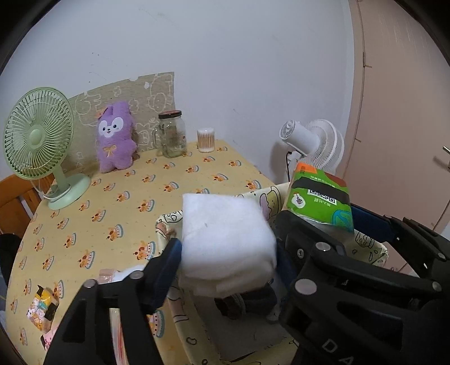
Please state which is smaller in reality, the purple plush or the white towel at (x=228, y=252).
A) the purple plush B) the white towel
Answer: B
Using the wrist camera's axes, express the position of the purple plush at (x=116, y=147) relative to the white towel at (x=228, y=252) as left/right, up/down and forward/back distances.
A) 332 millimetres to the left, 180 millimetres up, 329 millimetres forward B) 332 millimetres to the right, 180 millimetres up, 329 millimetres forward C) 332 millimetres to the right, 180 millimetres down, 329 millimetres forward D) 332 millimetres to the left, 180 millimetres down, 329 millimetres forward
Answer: A
